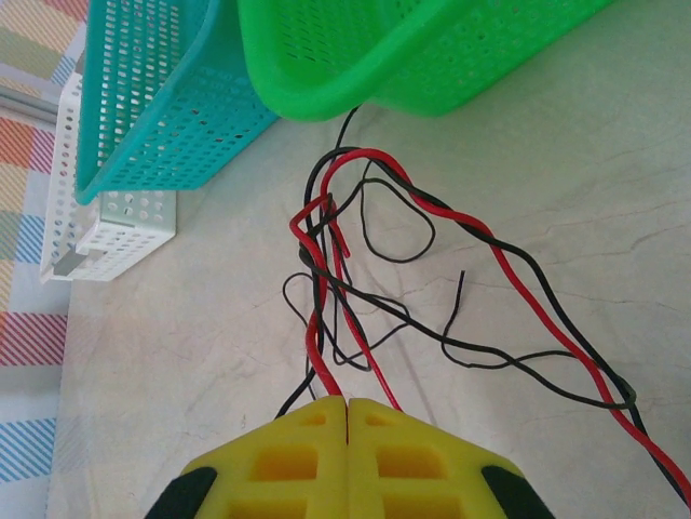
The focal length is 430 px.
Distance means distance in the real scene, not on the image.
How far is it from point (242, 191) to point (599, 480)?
327mm

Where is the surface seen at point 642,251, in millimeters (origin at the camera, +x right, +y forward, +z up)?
(123, 171, 4)

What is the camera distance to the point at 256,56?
21.3 cm

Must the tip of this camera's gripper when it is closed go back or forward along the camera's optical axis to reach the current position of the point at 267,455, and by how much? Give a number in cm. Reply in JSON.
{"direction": "back", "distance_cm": 2.1}

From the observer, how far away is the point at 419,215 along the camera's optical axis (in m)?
0.249

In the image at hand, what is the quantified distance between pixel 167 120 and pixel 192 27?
0.959ft

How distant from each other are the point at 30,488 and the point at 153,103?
71.2 centimetres

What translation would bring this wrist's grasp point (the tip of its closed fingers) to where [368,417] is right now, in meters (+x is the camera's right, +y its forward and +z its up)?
(0.004, -0.011, 0.005)

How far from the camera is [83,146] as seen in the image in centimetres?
40.3

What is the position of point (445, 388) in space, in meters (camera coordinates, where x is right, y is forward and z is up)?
(0.055, 0.222, -0.067)

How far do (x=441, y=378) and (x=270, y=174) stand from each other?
0.222m

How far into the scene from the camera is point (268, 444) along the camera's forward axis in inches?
2.83

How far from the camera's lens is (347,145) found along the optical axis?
0.300m

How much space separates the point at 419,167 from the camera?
0.835 ft

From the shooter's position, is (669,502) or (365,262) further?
(365,262)

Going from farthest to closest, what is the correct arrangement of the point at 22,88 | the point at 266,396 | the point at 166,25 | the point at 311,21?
the point at 22,88 → the point at 166,25 → the point at 266,396 → the point at 311,21

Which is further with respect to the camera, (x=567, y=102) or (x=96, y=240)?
(x=96, y=240)

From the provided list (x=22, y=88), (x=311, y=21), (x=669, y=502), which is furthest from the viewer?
(x=22, y=88)

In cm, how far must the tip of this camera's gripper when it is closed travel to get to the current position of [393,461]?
2.2

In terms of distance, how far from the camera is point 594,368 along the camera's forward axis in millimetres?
176

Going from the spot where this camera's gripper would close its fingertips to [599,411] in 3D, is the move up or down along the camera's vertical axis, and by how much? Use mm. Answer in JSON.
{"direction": "down", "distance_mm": 27}

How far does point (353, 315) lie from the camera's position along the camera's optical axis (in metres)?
0.271

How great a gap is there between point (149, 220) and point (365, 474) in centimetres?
43.5

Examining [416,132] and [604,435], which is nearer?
[604,435]

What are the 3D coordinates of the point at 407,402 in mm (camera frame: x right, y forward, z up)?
(37, 236, -79)

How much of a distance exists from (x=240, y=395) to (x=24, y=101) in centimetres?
76.2

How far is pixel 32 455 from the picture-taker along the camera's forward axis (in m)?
0.679
